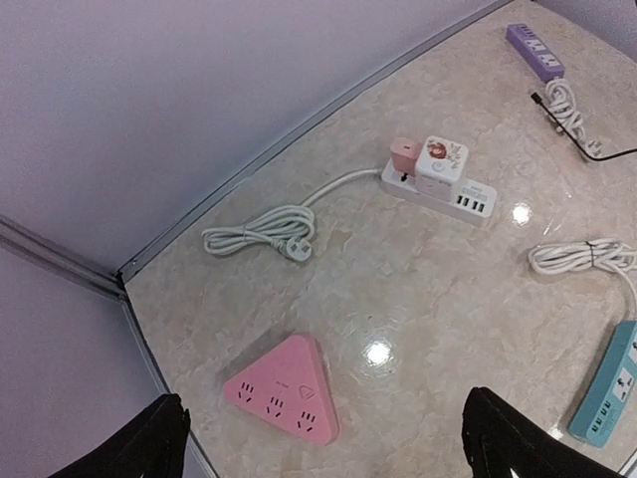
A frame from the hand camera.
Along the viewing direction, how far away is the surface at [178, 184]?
540 millimeters
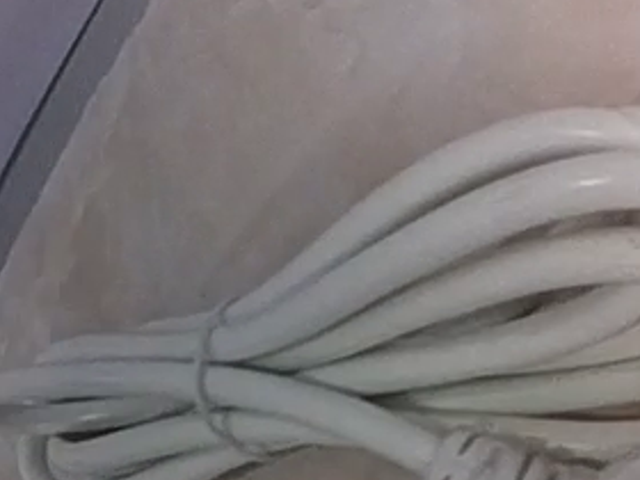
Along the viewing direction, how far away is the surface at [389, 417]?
132 millimeters
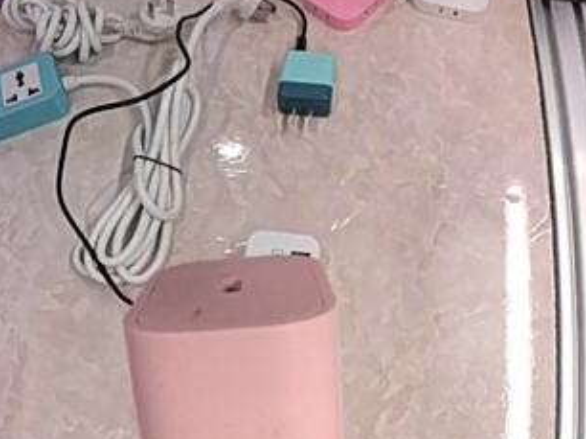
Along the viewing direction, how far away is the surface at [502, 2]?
559 millimeters
